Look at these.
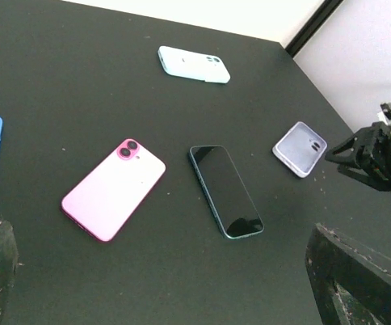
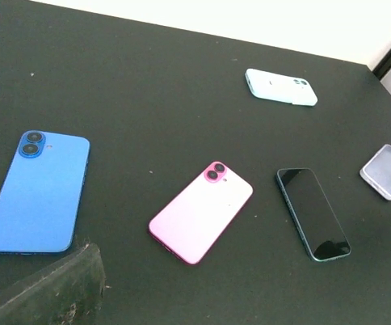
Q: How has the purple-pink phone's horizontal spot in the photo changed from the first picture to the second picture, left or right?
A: Right.
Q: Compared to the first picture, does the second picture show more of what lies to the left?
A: Yes.
